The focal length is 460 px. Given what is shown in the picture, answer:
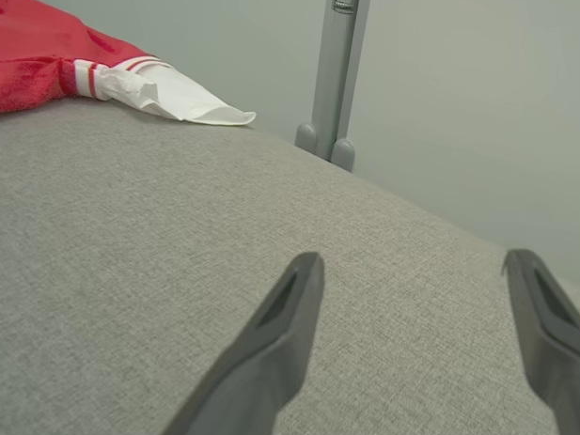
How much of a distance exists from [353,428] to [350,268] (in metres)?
0.096

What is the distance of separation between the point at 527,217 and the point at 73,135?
0.474 metres

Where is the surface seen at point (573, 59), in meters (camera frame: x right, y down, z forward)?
(0.297, -0.169, 0.445)

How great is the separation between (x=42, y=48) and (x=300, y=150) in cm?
20.0

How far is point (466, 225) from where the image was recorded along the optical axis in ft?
1.976

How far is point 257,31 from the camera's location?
29.67 inches

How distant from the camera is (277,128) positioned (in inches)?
31.23

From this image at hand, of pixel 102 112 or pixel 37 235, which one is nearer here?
pixel 37 235

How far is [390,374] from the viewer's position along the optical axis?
0.188 meters

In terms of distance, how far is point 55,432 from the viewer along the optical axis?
6.32 inches

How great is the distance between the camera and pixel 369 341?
203 millimetres

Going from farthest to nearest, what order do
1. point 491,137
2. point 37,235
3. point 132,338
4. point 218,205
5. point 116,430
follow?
point 491,137 → point 218,205 → point 37,235 → point 132,338 → point 116,430

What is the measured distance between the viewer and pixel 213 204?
11.28 inches

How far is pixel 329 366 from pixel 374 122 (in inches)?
20.60

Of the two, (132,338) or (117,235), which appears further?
(117,235)

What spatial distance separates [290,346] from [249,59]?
0.754 m

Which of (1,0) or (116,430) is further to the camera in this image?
(1,0)

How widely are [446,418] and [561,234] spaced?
1.424 ft

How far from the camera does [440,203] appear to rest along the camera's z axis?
0.623 meters

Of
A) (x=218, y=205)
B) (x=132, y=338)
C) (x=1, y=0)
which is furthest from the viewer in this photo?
(x=1, y=0)

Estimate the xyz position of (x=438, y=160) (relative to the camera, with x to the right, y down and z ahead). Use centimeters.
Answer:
(19.8, -7.7, 60.4)

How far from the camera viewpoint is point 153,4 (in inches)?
36.01

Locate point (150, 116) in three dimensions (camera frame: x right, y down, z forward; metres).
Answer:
(-0.103, -0.077, 0.392)
